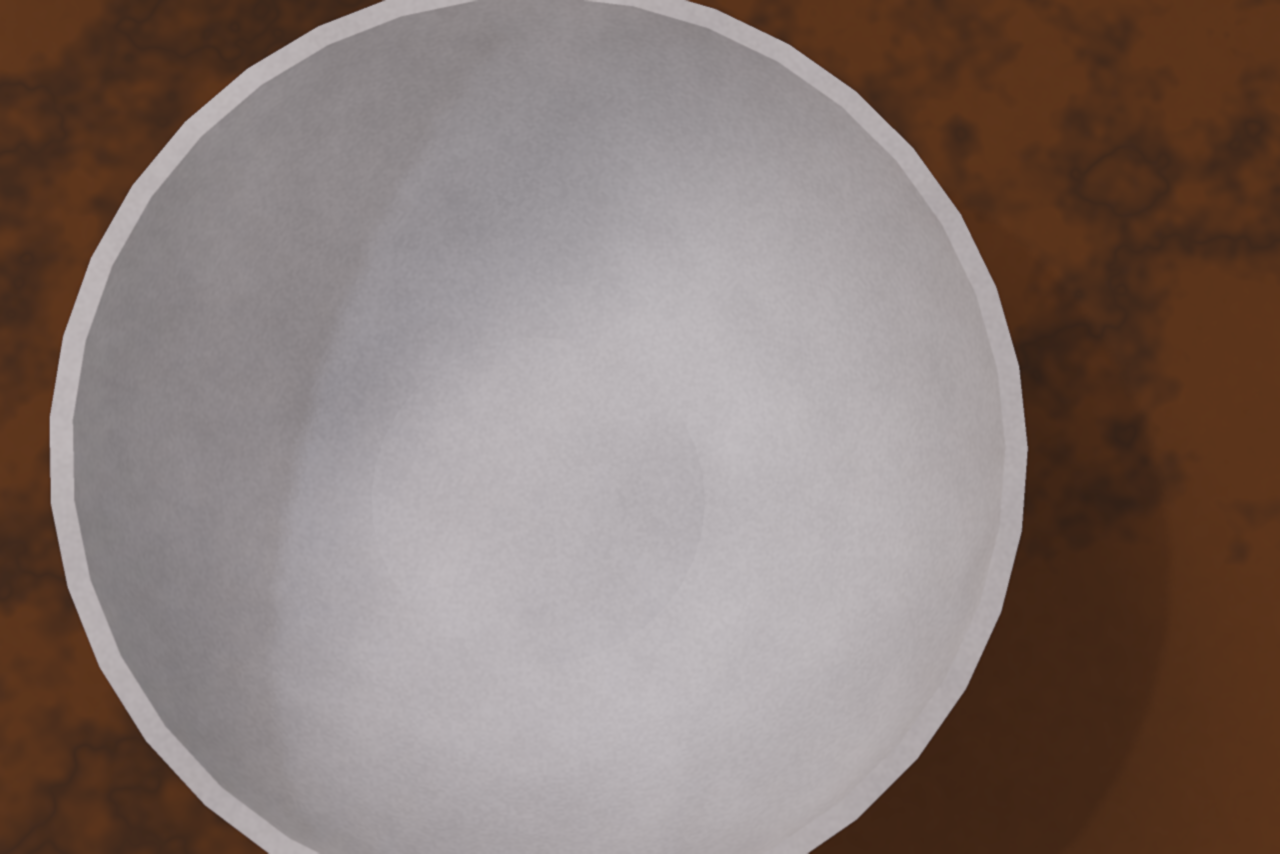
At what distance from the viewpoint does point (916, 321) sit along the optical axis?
13.48 inches

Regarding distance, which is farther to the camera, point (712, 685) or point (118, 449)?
point (712, 685)

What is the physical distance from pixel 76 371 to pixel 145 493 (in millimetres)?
26

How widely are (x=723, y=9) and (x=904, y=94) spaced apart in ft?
0.11

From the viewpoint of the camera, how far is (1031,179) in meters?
0.38

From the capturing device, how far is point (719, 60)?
33.7 centimetres

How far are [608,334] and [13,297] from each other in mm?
93

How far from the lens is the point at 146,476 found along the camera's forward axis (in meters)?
0.34

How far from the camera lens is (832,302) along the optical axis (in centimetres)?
35.5

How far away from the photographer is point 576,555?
14.23 inches

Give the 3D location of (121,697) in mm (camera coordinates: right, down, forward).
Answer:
(-67, 35, 307)

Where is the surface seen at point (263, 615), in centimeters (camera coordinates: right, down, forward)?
(-5.5, 2.8, 34.8)

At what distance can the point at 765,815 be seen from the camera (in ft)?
1.06

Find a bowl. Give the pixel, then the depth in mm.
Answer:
(538, 440), 365 mm

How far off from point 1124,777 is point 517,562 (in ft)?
0.32

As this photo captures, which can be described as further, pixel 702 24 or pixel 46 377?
pixel 46 377

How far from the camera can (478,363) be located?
36.7cm

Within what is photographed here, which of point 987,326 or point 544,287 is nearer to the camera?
point 987,326
